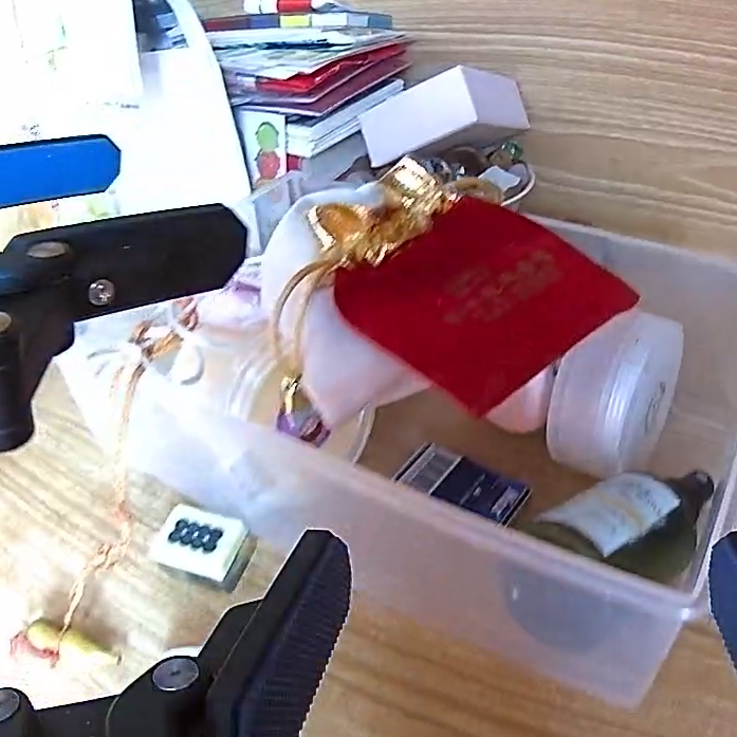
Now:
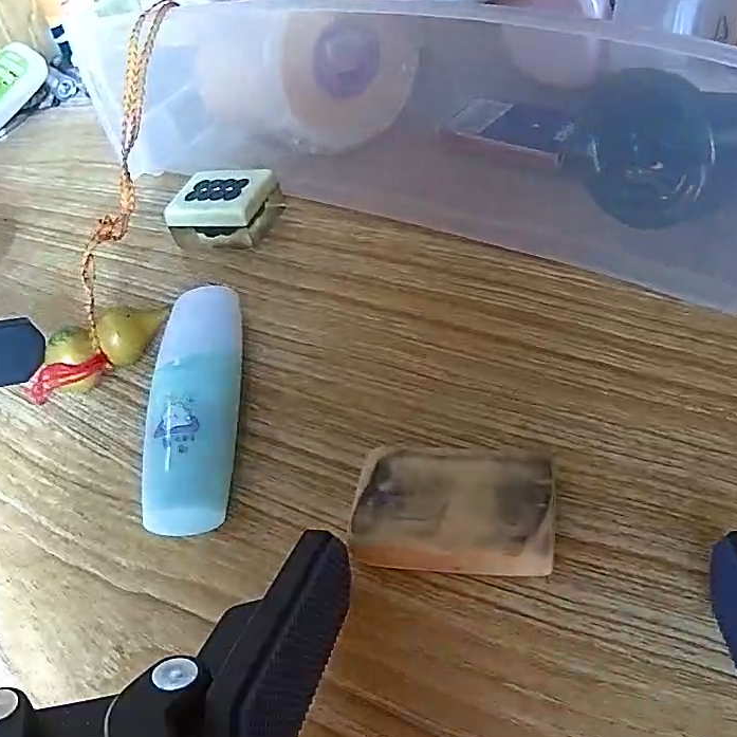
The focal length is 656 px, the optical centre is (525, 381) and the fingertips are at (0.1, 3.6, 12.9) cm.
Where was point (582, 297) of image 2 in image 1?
[503, 684]
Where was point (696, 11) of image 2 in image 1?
[635, 383]
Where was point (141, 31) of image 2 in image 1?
[118, 389]
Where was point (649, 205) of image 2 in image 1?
[559, 638]
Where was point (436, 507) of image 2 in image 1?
out of view
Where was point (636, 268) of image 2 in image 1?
[549, 665]
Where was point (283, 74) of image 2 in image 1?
[249, 436]
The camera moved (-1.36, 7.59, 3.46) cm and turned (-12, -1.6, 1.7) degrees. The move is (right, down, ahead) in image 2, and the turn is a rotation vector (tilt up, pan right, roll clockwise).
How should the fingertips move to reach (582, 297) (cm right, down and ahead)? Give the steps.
Same point in image 1: (503, 684)
Lens distortion: too large to triangulate
Estimated depth ≈ 17.2 cm
Right of the camera = (x - centre x) · depth / focal length = (582 - 525) · 17.2 / 656 = 1.5 cm
Down from the camera = (y - centre y) · depth / focal length = (297 - 381) · 17.2 / 656 = -2.2 cm
From the fingertips = (right, down, depth) - fingertips = (1.5, -2.2, 17.2) - (0.1, 3.6, 12.9) = (1.4, -5.8, 4.3) cm
Is that point where the fingertips would close? no
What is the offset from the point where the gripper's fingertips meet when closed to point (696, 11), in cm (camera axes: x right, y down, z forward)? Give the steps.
Same point in image 1: (635, 383)
Lens distortion: too large to triangulate
Estimated depth ≈ 17.9 cm
Right of the camera ≈ 5.4 cm
Down from the camera ≈ -11.8 cm
From the fingertips = (right, down, depth) - fingertips = (5.4, -11.8, 17.9) - (0.1, 3.6, 12.9) = (5.3, -15.4, 5.0) cm
Is that point where the fingertips would close? no
